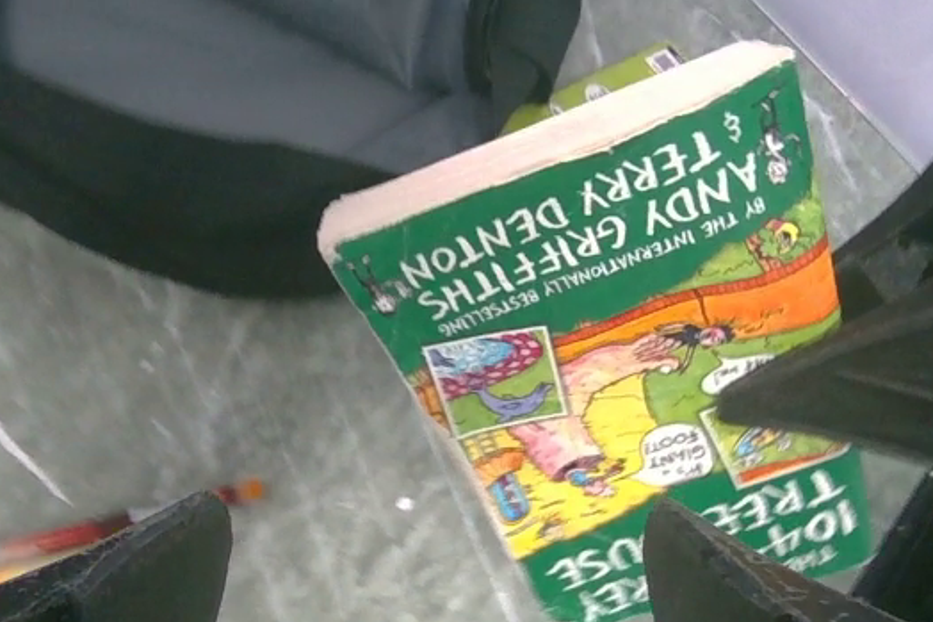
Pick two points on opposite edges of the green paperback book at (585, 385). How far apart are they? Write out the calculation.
Real size ≈ 12.1 cm
Opposite edges: (447, 439), (834, 289)
Apparent size = √((834 - 447)² + (439 - 289)²) = 415 px
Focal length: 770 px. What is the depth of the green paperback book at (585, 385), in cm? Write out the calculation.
Distance from the camera = focal length · real size / apparent size = 770 · 12.1 / 415 = 22.5 cm
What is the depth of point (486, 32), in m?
0.426
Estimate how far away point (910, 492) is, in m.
0.496
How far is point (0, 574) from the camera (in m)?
0.325
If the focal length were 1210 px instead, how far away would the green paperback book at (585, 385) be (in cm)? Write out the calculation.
Distance from the camera = focal length · real size / apparent size = 1210 · 12.1 / 415 = 35.3 cm
